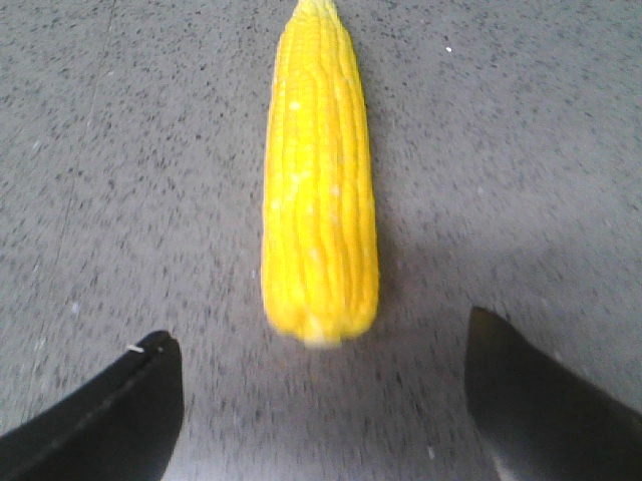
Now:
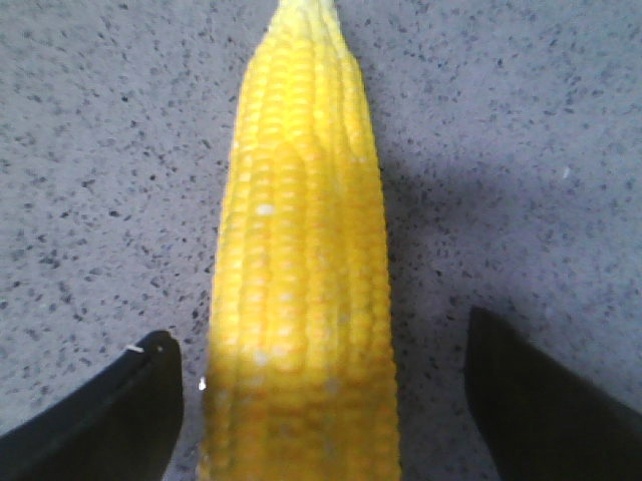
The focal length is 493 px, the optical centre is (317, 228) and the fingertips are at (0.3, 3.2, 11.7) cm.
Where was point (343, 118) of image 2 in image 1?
[338, 59]
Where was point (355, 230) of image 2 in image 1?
[346, 117]
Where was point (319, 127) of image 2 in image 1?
[324, 62]
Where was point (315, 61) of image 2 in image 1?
[321, 28]
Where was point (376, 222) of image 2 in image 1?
[359, 116]
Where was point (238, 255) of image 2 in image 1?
[279, 133]
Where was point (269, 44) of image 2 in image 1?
[293, 22]
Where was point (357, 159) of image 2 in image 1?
[347, 81]
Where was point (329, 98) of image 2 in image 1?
[329, 47]
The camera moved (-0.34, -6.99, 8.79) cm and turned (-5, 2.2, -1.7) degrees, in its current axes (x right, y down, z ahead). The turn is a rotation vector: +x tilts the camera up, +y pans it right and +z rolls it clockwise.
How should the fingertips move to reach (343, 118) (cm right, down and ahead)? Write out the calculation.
Same point in image 1: (338, 59)
Lens distortion: small
Corrected for the turn = (338, 59) rotated by (5, -2.2, 1.7) degrees = (325, 10)
Shift in y = 10 - 118 = -108 px
Pixels from centre = 10 - 228 = -218 px
Depth = (focal length * move down - pixels from centre * move ahead) / shift = (493 * (-6.99) - (-218) * 8.79) / (-108) = (-3446.07 - (-1916.22)) / (-108) = -1529.85 / (-108) = 14.2 cm
Right of the camera = (x - centre x) * depth / focal length = (343 - 317) * 14.2 / 493 = 0.7 cm
Down from the camera = (y - centre y) * depth / focal length = (118 - 228) * 14.2 / 493 = -3.2 cm
Offset = (right, down, depth) - fingertips = (0.7, -3.2, 14.2) - (0.3, 3.2, 11.7) = (0.4, -6.4, 2.5) cm
Between the fingers? no
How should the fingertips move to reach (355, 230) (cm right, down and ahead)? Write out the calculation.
Same point in image 1: (346, 117)
Lens distortion: small
Corrected for the turn = (346, 117) rotated by (5, -2.2, 1.7) degrees = (331, 72)
Shift in y = 72 - 230 = -158 px
Pixels from centre = 72 - 228 = -156 px
Depth = (focal length * move down - pixels from centre * move ahead) / shift = (493 * (-6.99) - (-156) * 8.79) / (-158) = (-3446.07 - (-1371.24)) / (-158) = -2074.83 / (-158) = 13.1 cm
Right of the camera = (x - centre x) * depth / focal length = (355 - 317) * 13.1 / 493 = 1.0 cm
Down from the camera = (y - centre y) * depth / focal length = (230 - 228) * 13.1 / 493 = 0.1 cm
Offset = (right, down, depth) - fingertips = (1.0, 0.1, 13.1) - (0.3, 3.2, 11.7) = (0.7, -3.1, 1.4) cm
Between the fingers? no
